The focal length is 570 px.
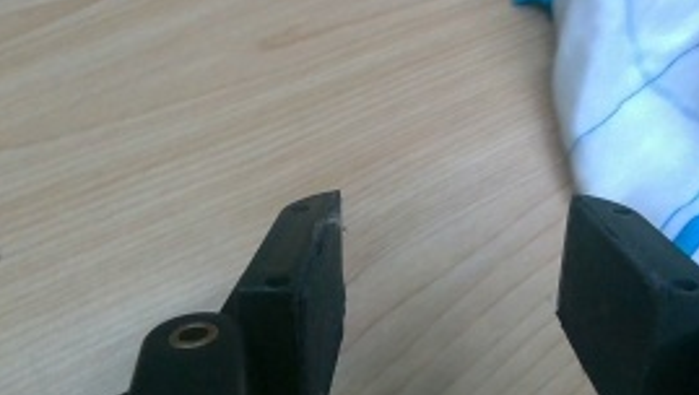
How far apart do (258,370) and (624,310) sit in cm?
5.3

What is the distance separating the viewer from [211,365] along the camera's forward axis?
2.62 inches

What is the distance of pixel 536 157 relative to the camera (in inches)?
6.84

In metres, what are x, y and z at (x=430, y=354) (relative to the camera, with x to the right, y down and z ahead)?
(0.021, 0.040, 0.142)

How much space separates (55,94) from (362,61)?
0.330 feet

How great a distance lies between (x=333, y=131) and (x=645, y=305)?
124 millimetres

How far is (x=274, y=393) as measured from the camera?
79mm

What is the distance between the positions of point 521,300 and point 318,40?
0.376 feet

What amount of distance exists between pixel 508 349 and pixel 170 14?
0.165 m

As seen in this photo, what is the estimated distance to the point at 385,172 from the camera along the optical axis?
0.172 metres

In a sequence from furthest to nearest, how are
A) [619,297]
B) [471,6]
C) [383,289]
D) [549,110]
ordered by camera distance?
[471,6] → [549,110] → [383,289] → [619,297]

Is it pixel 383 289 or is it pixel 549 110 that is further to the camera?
pixel 549 110

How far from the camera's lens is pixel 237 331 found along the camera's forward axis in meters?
0.073

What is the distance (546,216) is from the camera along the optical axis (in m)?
0.162

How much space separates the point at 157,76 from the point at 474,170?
0.110 metres

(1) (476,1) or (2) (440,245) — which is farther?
(1) (476,1)

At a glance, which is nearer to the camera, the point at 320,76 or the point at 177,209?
the point at 177,209

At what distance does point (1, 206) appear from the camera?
0.561 ft

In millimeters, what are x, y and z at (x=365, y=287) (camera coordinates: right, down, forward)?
(5, 24, 153)

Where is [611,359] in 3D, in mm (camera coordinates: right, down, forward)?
(40, 25, 81)

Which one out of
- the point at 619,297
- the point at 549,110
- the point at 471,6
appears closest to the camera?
the point at 619,297

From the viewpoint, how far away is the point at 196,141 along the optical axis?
7.13 inches

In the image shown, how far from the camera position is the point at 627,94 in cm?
16.9
